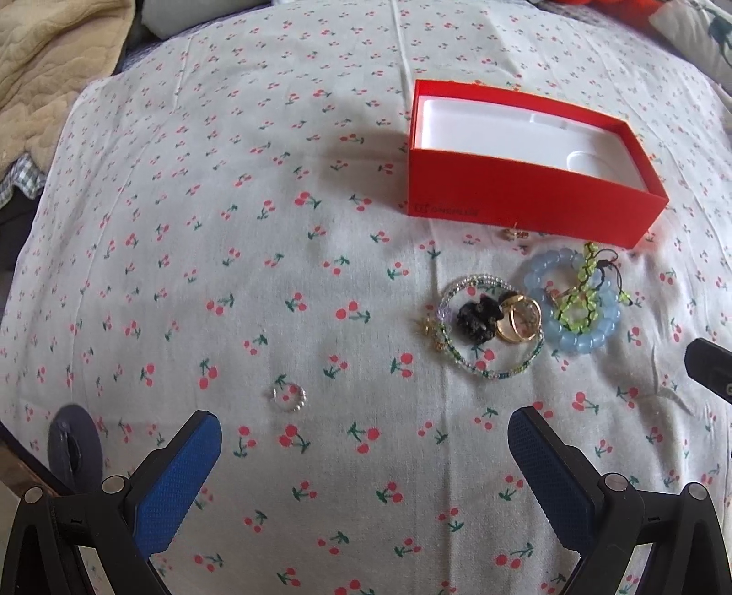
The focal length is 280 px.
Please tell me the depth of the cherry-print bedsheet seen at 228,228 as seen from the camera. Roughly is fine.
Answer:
222 millimetres.
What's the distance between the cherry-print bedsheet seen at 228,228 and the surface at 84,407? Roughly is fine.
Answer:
185 millimetres.
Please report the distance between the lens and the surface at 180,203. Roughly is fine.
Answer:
243 millimetres.
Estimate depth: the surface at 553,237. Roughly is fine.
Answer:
205 millimetres.
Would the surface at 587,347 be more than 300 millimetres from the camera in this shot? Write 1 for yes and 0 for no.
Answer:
0
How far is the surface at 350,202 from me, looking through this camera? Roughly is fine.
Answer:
222 millimetres.
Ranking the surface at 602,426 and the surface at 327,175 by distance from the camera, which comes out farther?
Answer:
The surface at 327,175.
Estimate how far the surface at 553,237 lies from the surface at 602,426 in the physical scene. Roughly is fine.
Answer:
129 millimetres.
